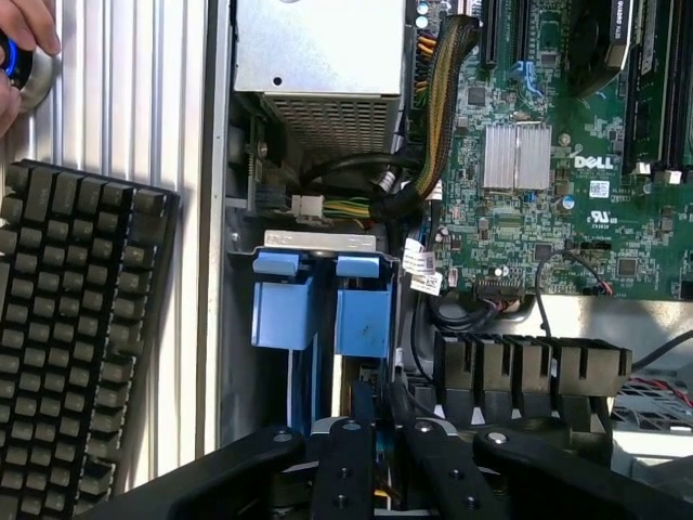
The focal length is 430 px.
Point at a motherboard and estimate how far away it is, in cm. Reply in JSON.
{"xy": [571, 194], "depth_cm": 29.6}
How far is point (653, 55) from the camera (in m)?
0.271
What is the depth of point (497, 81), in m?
0.296
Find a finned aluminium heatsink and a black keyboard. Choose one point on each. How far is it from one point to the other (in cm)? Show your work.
Finned aluminium heatsink: at (515, 148), depth ≈ 28.9 cm
Black keyboard: at (88, 238), depth ≈ 30.6 cm
Gap in the image plane ≈ 30.9 cm
Depth gap = 30.6 - 28.9 = 1.7 cm
Distance = √(gap in the image plane² + depth gap²) = √(30.9² + 1.7²) = 30.9 cm
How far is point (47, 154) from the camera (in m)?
0.341
